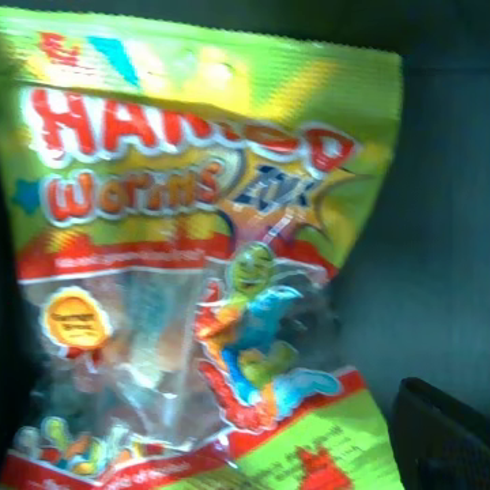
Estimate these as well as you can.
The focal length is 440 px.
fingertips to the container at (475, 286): 14 centimeters
